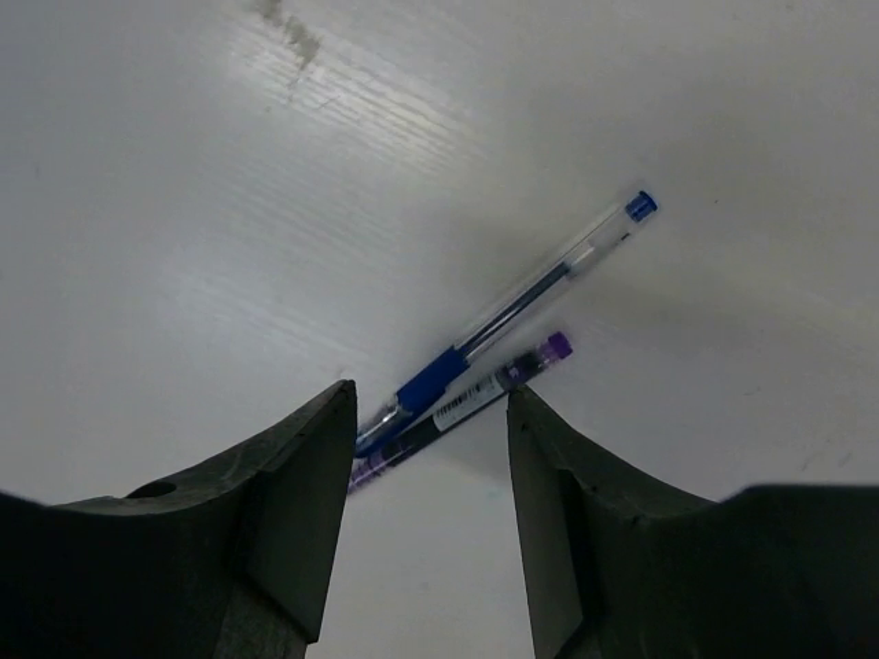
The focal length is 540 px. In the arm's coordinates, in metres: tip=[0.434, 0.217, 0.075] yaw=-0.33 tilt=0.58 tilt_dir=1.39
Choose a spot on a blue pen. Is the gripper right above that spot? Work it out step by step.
Blue pen: pixel (416, 397)
Going straight down, the gripper lands at: (451, 335)
Gap right in the image ≈ -0.013 m
Gap up in the image ≈ -0.024 m
Image right, in the arm's axes = (cos(yaw), sin(yaw)) = (cos(-0.33), sin(-0.33)) = (0.946, -0.324)
Image up, in the arm's axes = (-sin(yaw), cos(yaw)) = (0.324, 0.946)
Move = gap right × image right + gap up × image up = -0.013 × (0.946, -0.324) + (-0.024) × (0.324, 0.946) = (-0.020, -0.018) m
Target = tip + move = (0.434, 0.217) + (-0.020, -0.018) = (0.414, 0.199) m
Length of the move = √((-0.020)² + (-0.018)²) = 0.027 m
Lined up (within 0.02 m)? 0.027 ≥ 0.02, so no
